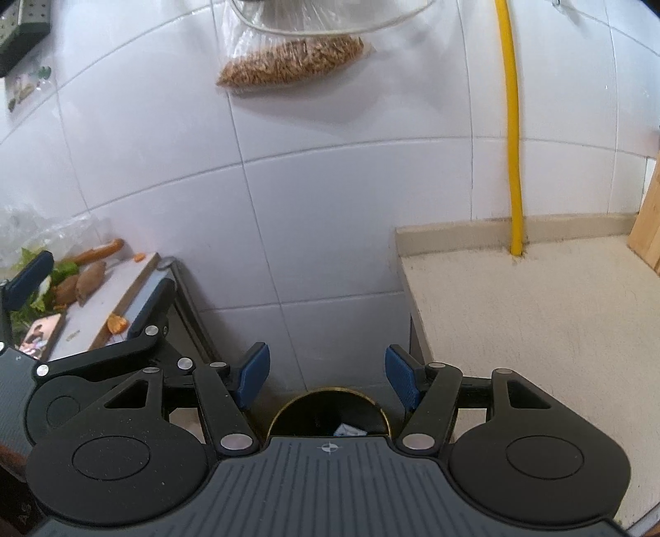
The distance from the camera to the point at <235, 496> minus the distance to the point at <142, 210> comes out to -15.2 in.
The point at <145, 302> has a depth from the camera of 14.3 in.
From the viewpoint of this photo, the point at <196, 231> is 17.8 in away.
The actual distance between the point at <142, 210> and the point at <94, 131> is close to 6.7 in.
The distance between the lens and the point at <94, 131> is 13.7 in.
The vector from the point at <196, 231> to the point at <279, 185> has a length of 6.1 in.
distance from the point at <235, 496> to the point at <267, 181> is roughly 16.3 in
